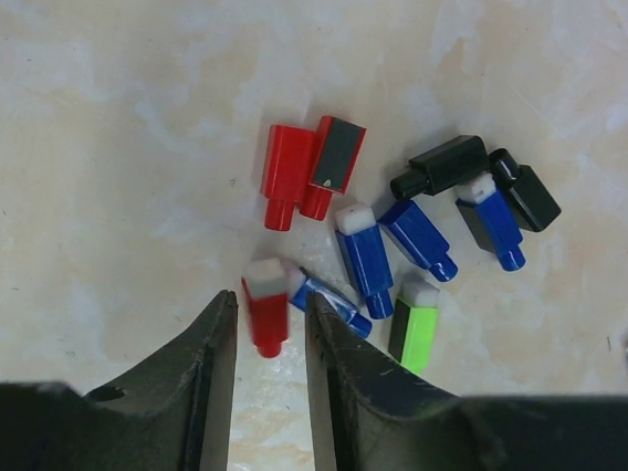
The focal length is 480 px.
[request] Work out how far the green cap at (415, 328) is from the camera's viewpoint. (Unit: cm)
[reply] 18 cm.
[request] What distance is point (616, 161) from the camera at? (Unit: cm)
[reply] 20 cm.
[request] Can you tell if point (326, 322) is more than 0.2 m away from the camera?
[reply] No.
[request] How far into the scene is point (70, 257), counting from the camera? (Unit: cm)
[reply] 15 cm.
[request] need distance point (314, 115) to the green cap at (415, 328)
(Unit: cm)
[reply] 8 cm.
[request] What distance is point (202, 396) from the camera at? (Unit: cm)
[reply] 7 cm.
